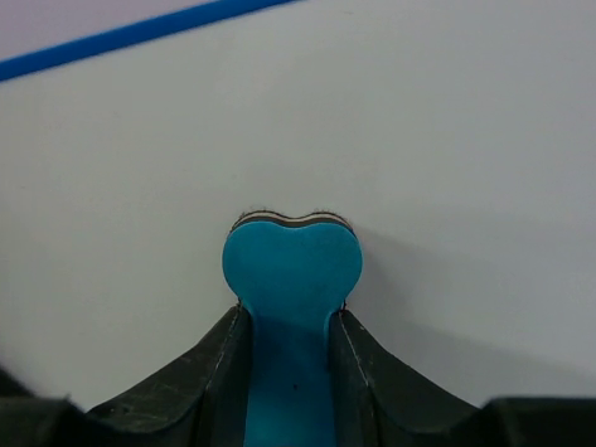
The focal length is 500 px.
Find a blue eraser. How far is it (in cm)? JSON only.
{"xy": [291, 270], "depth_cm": 13.3}
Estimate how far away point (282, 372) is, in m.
0.140
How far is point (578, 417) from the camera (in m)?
0.033
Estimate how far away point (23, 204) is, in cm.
16.0
